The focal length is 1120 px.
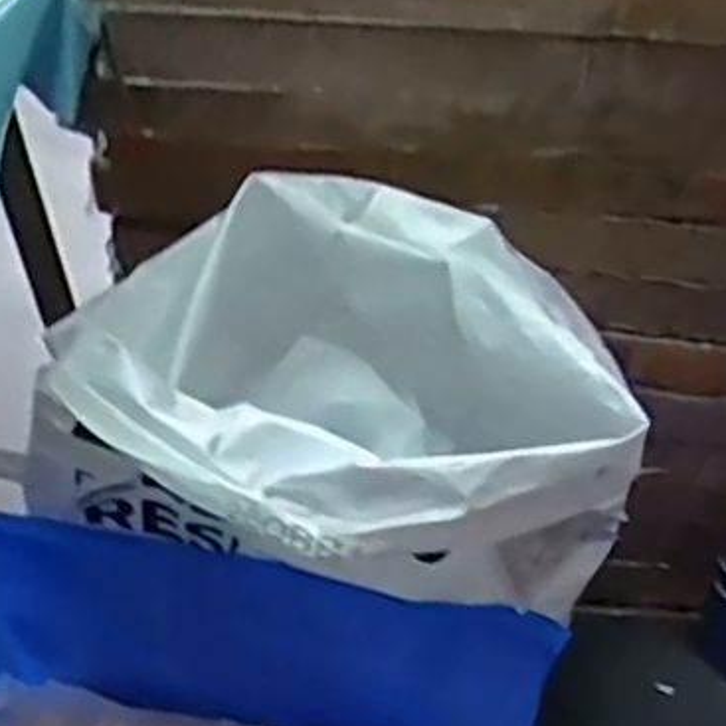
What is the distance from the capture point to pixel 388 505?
1.992 feet

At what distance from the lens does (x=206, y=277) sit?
825 millimetres

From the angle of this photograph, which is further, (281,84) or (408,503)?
(281,84)

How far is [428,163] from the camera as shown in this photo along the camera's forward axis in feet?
2.74

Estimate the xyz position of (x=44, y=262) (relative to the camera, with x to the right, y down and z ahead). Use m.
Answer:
(-0.274, -0.086, 0.988)

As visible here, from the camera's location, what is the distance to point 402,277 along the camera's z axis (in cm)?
76.4

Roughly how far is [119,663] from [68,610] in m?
0.08

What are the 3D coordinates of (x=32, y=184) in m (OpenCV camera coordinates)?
(-0.268, -0.144, 0.934)

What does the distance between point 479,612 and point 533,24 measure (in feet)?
1.27

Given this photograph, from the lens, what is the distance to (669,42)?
722 millimetres

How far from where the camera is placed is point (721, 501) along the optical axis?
3.278ft

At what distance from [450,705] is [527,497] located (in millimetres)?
272

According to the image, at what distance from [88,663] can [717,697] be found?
0.55 metres

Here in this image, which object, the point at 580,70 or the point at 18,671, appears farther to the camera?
the point at 18,671

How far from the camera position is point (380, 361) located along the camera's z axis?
0.85m

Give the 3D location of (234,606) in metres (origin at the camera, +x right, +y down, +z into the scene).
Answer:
(-0.093, 0.177, 0.809)

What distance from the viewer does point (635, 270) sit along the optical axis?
85.3 centimetres

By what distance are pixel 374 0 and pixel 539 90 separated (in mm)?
126

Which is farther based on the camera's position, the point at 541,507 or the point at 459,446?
the point at 459,446

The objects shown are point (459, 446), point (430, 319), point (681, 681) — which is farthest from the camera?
point (459, 446)

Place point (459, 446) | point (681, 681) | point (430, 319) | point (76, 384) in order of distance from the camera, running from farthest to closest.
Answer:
point (459, 446) → point (430, 319) → point (76, 384) → point (681, 681)

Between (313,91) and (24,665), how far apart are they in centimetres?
53.3

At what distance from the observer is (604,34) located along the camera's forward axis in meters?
0.73
